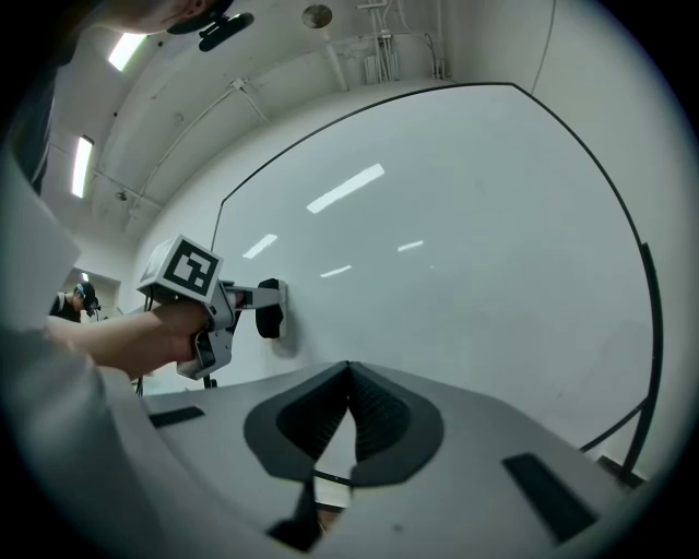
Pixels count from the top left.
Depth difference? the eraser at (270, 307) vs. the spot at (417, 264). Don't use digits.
Two inches.
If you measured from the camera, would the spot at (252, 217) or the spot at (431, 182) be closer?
The spot at (431, 182).
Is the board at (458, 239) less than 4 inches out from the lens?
No.
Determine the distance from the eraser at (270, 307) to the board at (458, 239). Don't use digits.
Thirteen inches.
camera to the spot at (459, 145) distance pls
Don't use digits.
Nine inches.
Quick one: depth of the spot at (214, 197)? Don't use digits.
Thirty-eight inches.
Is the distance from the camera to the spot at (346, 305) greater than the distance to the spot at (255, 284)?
No.
